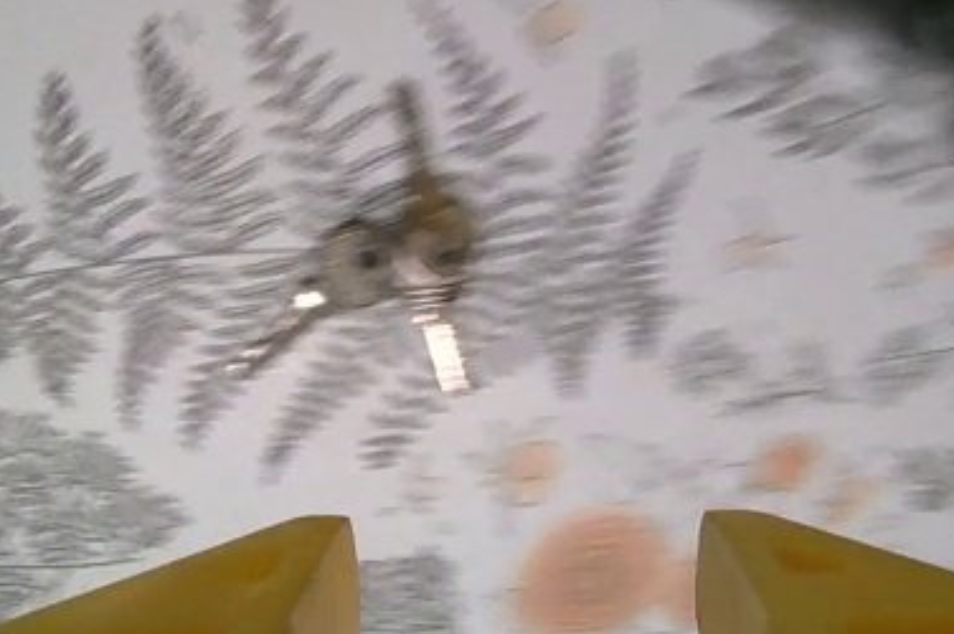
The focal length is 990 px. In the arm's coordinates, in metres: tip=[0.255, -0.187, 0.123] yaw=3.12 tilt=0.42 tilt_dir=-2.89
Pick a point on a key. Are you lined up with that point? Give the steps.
Key: at (437, 224)
Going straight down, the gripper lands at: (300, 209)
Offset right in the picture ≈ 0.026 m
Offset up in the picture ≈ -0.006 m
Picture right, in the arm's axes = (cos(yaw), sin(yaw)) = (cos(3.12), sin(3.12)) = (-1.000, 0.022)
Picture up, in the arm's axes = (-sin(yaw), cos(yaw)) = (-0.022, -1.000)
Move = offset right * picture right + offset up * picture up = 0.026 * (-1.000, 0.022) + (-0.006) * (-0.022, -1.000) = (-0.026, 0.007) m
Goal = tip + move = (0.255, -0.187) + (-0.026, 0.007) = (0.229, -0.180) m
Distance to move = sqrt((-0.026)^2 + 0.007^2) = 0.027 m
Lined up (within 0.02 m)? 0.027 >= 0.02, so no
